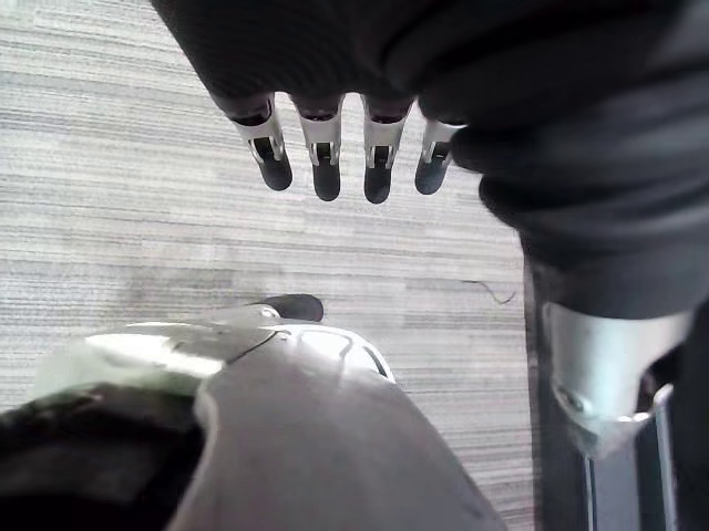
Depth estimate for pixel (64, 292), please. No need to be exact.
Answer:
513 millimetres
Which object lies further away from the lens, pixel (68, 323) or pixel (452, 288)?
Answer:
pixel (452, 288)
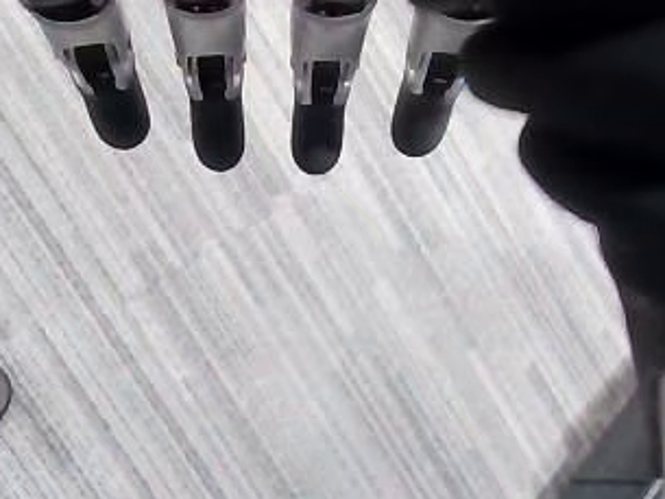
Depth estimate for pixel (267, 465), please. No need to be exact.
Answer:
614 millimetres
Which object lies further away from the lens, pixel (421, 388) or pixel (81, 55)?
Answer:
pixel (421, 388)
